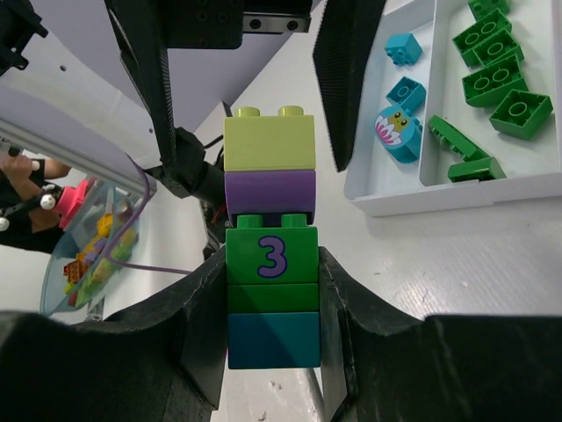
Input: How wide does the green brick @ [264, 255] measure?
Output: roughly 1.9 cm
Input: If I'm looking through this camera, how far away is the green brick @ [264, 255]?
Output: roughly 11.9 cm
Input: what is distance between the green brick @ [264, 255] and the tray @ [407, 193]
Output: roughly 22.4 cm
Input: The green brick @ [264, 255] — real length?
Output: roughly 3.1 cm
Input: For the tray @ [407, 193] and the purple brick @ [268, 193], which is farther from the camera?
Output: the tray
